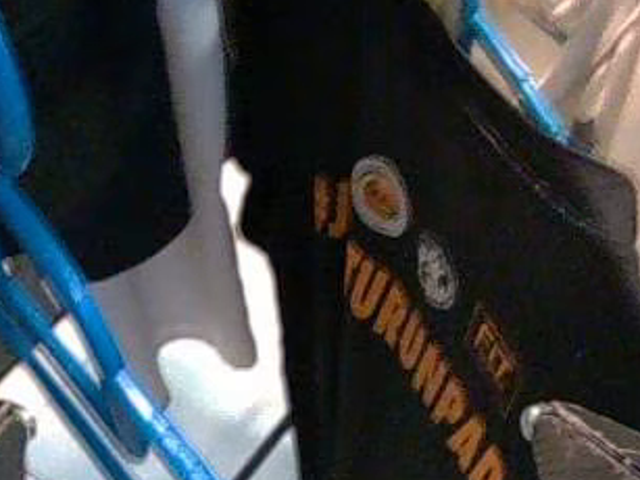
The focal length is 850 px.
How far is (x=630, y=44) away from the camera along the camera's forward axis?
1.285 feet

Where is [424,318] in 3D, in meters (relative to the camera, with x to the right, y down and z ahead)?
(0.050, 0.039, 0.421)

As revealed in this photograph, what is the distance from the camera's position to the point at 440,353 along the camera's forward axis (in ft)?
1.371

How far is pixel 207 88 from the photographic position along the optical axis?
437mm

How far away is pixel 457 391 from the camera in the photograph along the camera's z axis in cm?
41.6

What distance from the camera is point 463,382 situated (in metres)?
0.409

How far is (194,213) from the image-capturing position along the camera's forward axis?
49.4 cm

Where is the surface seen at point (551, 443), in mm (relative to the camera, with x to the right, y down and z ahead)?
(29, 26, 109)

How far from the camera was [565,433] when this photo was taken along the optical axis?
10.5 centimetres

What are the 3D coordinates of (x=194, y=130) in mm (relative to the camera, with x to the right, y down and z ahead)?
(-66, -57, 449)

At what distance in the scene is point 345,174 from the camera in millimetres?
443

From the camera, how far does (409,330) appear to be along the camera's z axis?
0.434 m
